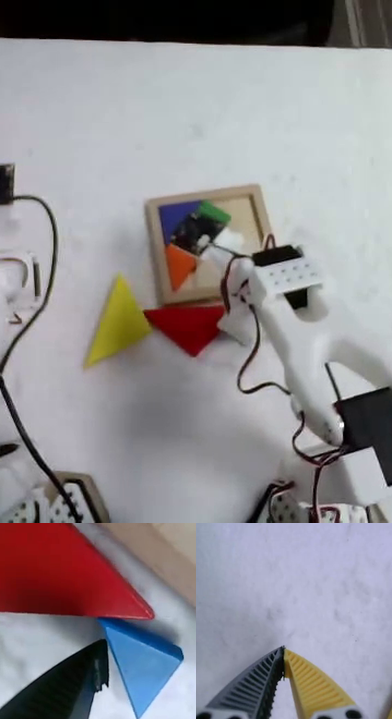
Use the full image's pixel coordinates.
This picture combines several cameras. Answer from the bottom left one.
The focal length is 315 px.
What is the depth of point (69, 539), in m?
0.10
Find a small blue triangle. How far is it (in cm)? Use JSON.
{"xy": [142, 659], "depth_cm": 11.4}
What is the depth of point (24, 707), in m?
0.09
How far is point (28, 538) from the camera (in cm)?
9.9
